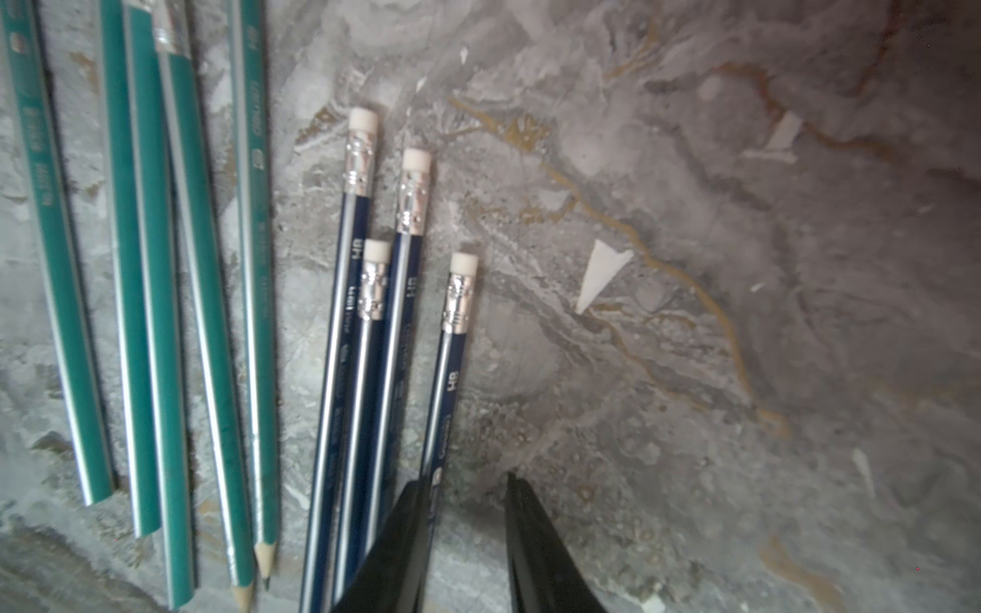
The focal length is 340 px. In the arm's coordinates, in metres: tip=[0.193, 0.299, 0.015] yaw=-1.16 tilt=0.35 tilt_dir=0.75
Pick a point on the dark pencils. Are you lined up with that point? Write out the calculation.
Dark pencils: pixel (375, 316)
Spot straight below the gripper: (476, 482)
Gap right in the image ~ -0.028 m
Gap up in the image ~ 0.047 m
Image right, in the arm's axes = (cos(yaw), sin(yaw)) = (cos(-1.16), sin(-1.16)) = (0.399, -0.917)
Image up, in the arm's axes = (-sin(yaw), cos(yaw)) = (0.917, 0.399)
Move = gap right * image right + gap up * image up = -0.028 * (0.399, -0.917) + 0.047 * (0.917, 0.399) = (0.032, 0.044) m
Target = tip + move = (0.193, 0.299) + (0.032, 0.044) = (0.225, 0.343) m
Distance to move = sqrt(0.032**2 + 0.044**2) = 0.054 m
Lined up (within 0.02 m)? 0.054 >= 0.02, so no
